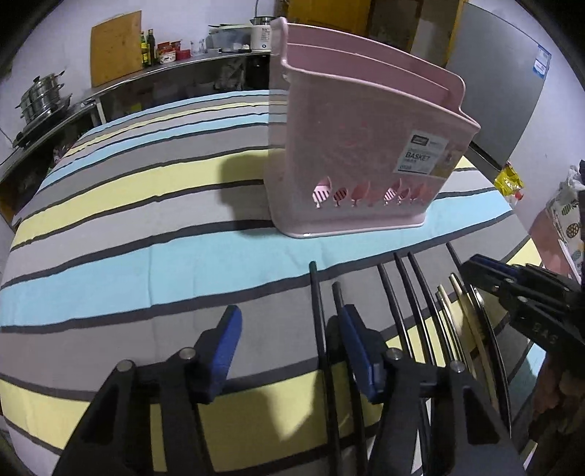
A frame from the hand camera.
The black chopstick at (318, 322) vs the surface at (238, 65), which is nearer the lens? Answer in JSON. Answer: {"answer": "black chopstick at (318, 322)"}
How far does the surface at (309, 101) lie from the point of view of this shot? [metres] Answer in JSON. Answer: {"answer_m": 0.084}
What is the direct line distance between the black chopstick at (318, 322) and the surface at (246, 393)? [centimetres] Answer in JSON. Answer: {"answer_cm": 5.7}
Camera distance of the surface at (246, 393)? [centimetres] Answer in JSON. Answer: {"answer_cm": 9.9}
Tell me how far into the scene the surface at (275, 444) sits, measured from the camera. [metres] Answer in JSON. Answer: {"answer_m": 0.084}
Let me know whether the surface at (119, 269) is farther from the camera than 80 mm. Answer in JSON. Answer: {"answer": true}
